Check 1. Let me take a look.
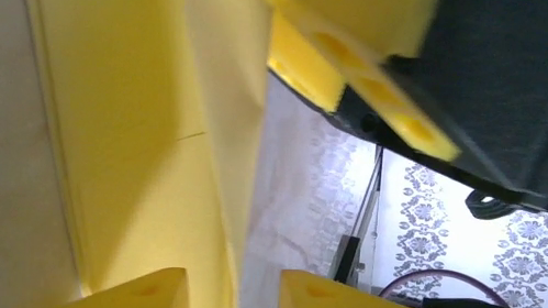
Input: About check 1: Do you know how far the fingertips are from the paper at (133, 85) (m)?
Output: I'd put it at 0.050 m.
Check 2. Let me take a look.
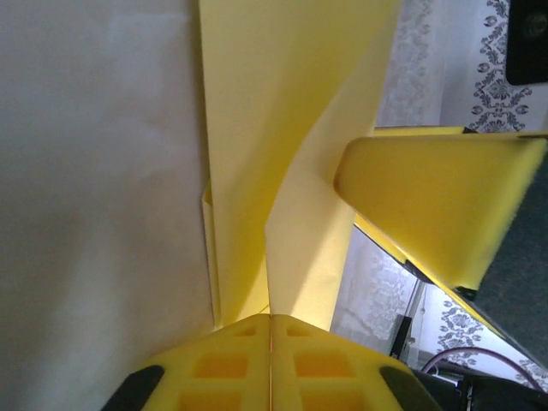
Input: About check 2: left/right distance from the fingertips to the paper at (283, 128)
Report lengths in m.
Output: Best guess: 0.003 m to the right.
